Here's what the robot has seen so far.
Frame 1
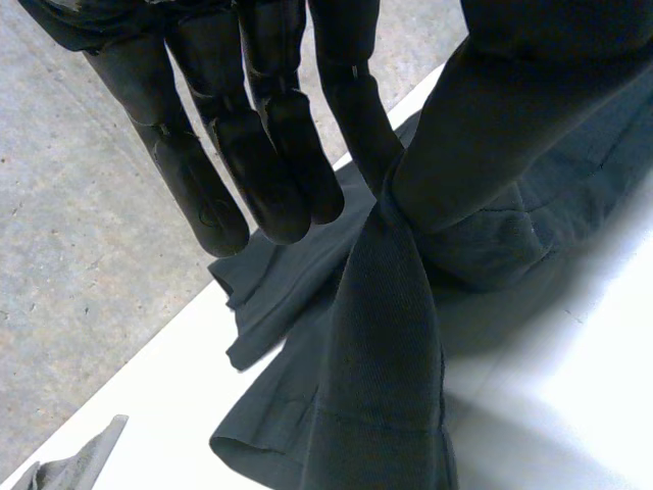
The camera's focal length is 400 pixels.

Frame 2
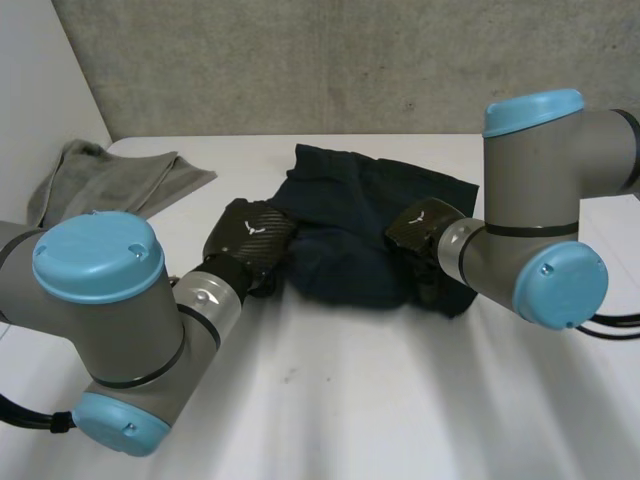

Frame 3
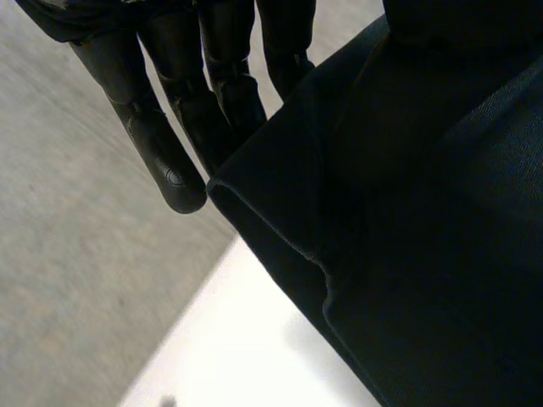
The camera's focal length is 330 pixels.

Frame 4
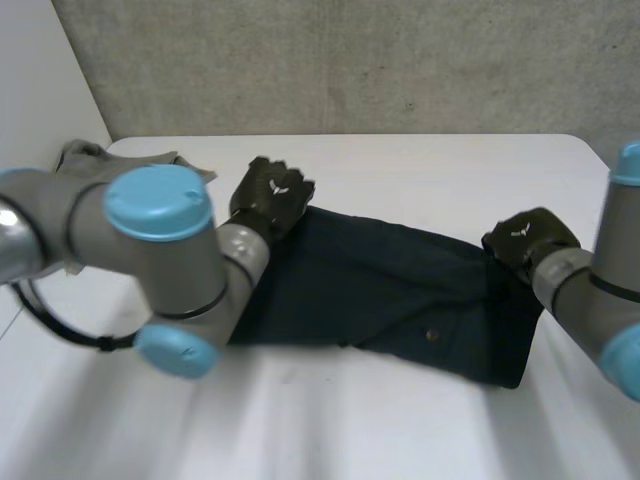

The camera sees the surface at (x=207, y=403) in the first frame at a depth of 35.9cm.
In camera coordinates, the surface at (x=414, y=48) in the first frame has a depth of 87.7cm.
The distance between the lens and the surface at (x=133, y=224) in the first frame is 61.3cm.
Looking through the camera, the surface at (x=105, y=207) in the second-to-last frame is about 55.2cm away.
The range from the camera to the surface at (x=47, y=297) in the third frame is 51.3cm.
